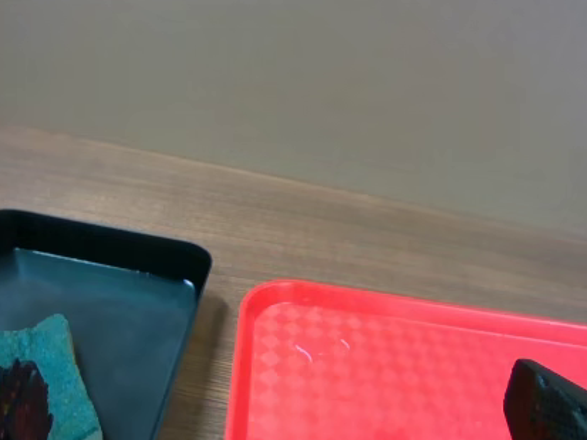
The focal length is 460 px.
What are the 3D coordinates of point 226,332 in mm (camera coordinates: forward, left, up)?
(346, 51, -85)

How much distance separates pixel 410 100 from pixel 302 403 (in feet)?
1.31

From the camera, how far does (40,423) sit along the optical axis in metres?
0.09

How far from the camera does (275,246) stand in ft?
1.54

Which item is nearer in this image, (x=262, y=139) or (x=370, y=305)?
(x=370, y=305)

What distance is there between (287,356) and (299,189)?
0.978 ft

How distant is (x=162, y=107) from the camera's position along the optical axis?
1.899ft

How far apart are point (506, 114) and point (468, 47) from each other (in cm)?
9.7

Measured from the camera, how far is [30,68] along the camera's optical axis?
560 millimetres

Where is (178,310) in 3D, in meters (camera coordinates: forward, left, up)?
(0.351, 0.089, -0.069)

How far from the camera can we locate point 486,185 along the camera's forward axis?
615mm

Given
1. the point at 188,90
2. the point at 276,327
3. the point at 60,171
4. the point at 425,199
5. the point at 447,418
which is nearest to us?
the point at 447,418

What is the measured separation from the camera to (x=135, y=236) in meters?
0.36

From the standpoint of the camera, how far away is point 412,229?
56.4 centimetres

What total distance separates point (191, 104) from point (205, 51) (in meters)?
0.07

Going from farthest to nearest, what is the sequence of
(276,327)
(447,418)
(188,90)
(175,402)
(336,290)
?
(188,90)
(336,290)
(276,327)
(447,418)
(175,402)

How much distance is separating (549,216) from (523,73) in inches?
8.06

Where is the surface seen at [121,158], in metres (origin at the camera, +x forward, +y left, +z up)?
(0.580, 0.219, 0.079)

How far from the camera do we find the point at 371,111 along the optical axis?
1.881 feet

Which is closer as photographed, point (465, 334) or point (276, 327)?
point (276, 327)

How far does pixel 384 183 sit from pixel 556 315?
10.05 inches

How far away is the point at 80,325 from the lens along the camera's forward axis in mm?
317
